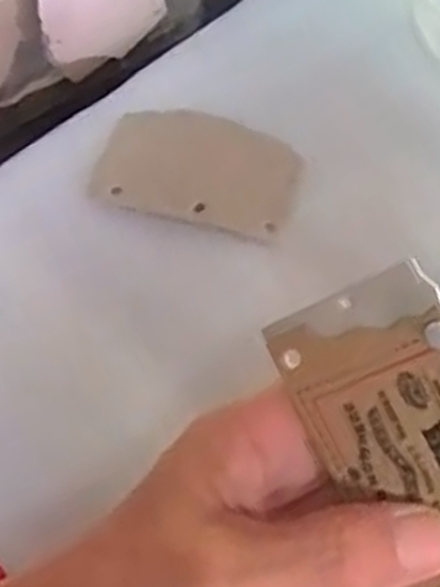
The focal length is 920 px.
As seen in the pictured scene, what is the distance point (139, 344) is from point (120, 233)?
0.172 ft

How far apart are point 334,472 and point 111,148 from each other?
0.186 meters

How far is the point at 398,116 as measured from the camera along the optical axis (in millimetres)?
397

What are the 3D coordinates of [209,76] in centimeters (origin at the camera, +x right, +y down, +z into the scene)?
(-0.5, -9.9, 41.3)

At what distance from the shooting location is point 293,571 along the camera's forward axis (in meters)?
0.242

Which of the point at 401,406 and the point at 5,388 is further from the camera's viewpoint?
the point at 5,388

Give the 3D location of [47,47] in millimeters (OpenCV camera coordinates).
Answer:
(-76, -107, 392)

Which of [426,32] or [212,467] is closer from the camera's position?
[212,467]

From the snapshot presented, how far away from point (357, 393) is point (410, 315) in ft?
0.090

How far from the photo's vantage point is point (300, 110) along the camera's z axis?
1.313 ft

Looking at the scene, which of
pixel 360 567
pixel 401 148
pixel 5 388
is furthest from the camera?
pixel 401 148

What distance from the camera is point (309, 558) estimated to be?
0.797ft

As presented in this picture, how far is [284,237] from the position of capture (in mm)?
371

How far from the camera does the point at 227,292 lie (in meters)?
0.357

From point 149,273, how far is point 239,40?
0.126m

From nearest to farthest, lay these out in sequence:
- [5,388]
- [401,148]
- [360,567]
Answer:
1. [360,567]
2. [5,388]
3. [401,148]

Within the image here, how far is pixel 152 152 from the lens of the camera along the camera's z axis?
396 mm

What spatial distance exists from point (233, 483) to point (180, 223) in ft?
0.464

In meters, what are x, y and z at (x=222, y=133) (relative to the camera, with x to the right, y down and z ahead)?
(0.001, -0.070, 0.399)

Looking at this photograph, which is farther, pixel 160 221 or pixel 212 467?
pixel 160 221

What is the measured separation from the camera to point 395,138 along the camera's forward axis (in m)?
0.392

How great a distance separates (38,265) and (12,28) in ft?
0.334

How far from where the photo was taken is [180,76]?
0.416 metres
